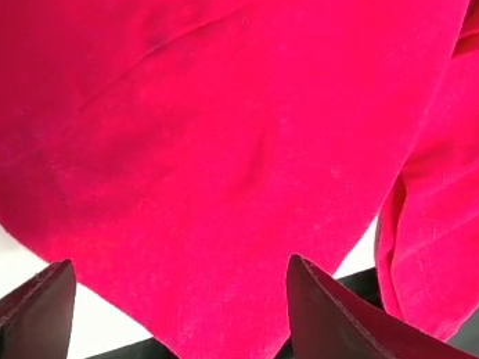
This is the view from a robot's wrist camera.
**how far is the red cloth located at x=183, y=76 away from the gripper tips
a: 0.110 m
b: 0.057 m**
b

